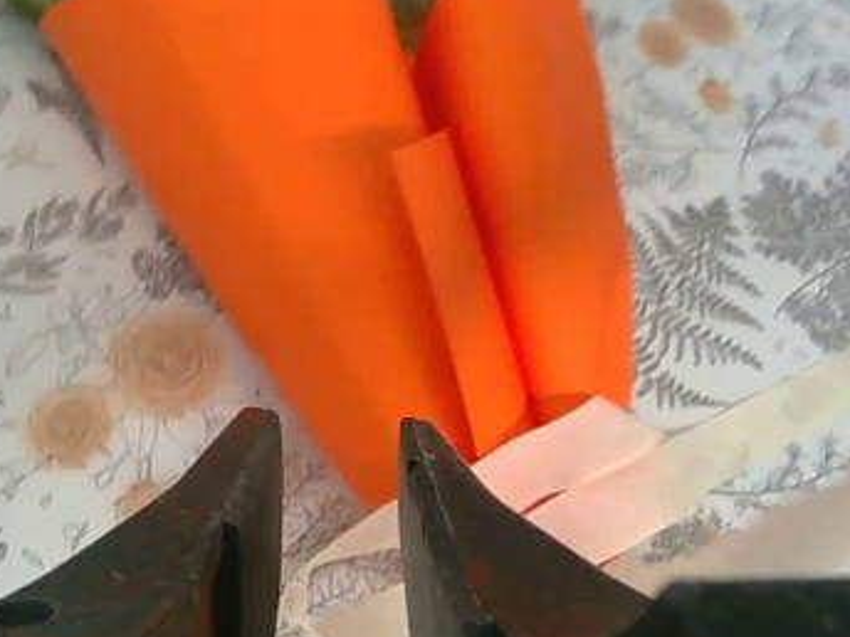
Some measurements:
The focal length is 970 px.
How much reach is still needed along the approach axis to get level with the orange paper at pixel (347, 203)?
Approximately 142 millimeters.
Sighting down the gripper, is the orange paper at pixel (347, 203) within 47 millimeters of that line?
No.
